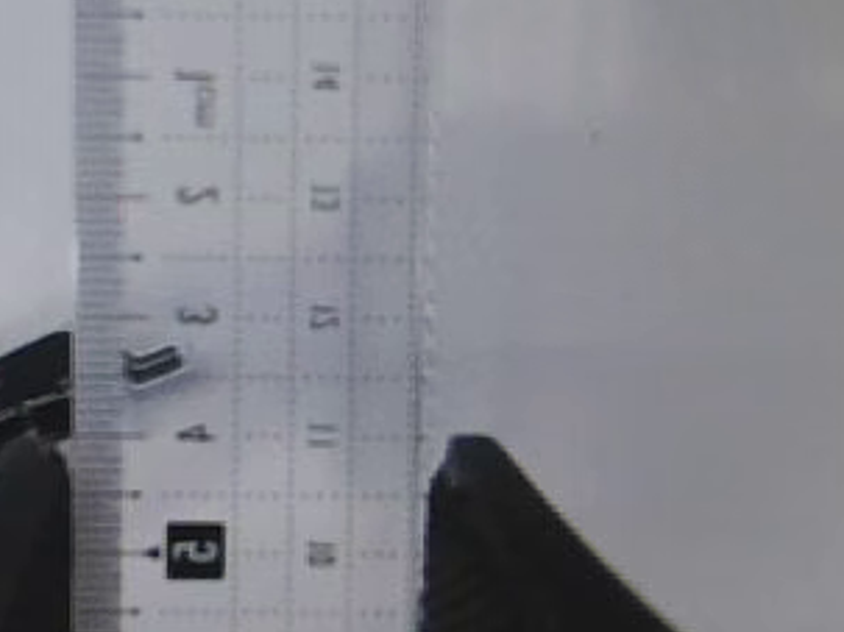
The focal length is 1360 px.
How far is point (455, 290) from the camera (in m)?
0.226
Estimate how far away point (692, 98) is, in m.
0.232
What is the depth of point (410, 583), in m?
0.127
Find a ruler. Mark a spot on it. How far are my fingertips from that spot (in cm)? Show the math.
Where the fingertips would meet: pixel (244, 478), depth ≈ 12.1 cm
Ruler: pixel (254, 23), depth ≈ 12.4 cm
Ahead = object depth − fingertip depth = 12.4 − 12.1 = 0.3 cm
Right of the fingertips ≈ 0.1 cm
Down from the fingertips ≈ -4.1 cm
Straight-line distance = √(ahead² + right² + down²) = √(0.3² + 0.1² + (-4.1)²) = 4.1 cm
